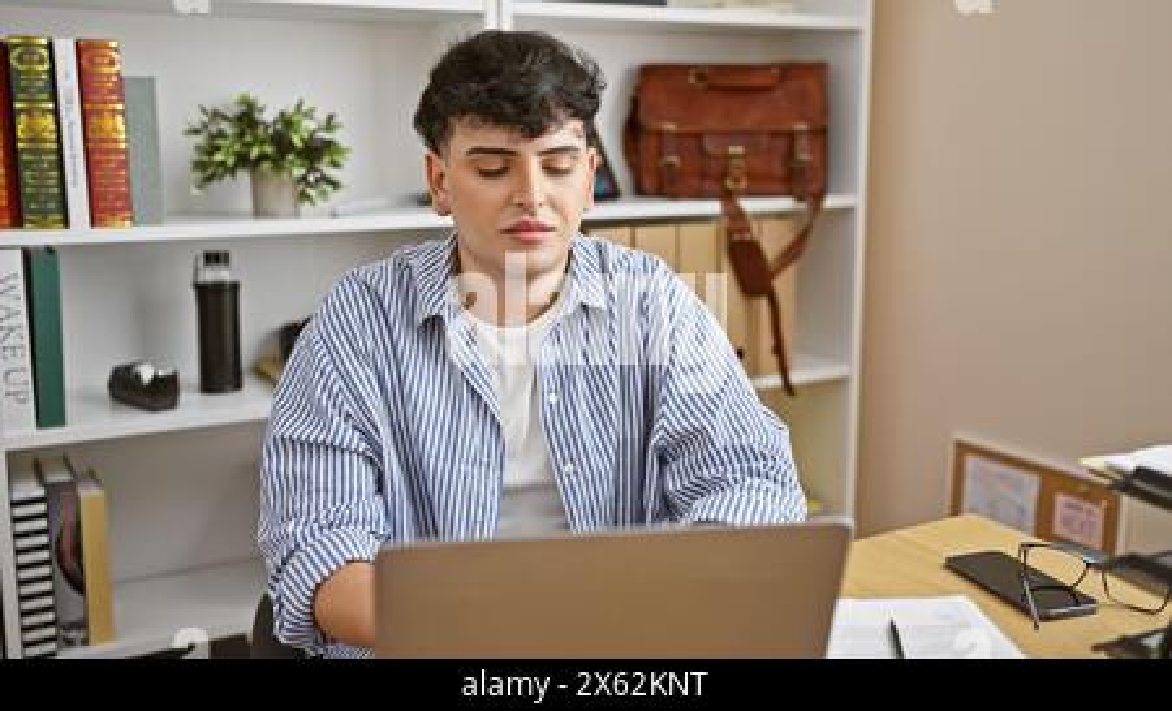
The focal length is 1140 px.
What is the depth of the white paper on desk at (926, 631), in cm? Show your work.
Edges: (826, 653), (1024, 653)
True size ≈ 17.4 cm
Size in the image = 1024 - 826 = 198 px
Distance from the camera = focal length · true size / size in the image = 1140 · 17.4 / 198 = 100.2 cm
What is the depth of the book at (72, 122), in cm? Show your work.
Edges: (63, 38), (80, 228)
True size ≈ 29.1 cm
Size in the image = √((80 - 63)² + (228 - 38)²) = 191 px
Distance from the camera = focal length · true size / size in the image = 1140 · 29.1 / 191 = 173.7 cm
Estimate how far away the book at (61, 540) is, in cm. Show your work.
Edges: (54, 455), (78, 645)
True size ≈ 31.6 cm
Size in the image = √((78 - 54)² + (645 - 455)²) = 192 px
Distance from the camera = focal length · true size / size in the image = 1140 · 31.6 / 192 = 187.6 cm
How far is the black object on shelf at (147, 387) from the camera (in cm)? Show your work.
Edges: (108, 376), (179, 396)
True size ≈ 12.4 cm
Size in the image = √((179 - 108)² + (396 - 376)²) = 74 px
Distance from the camera = focal length · true size / size in the image = 1140 · 12.4 / 74 = 191.0 cm
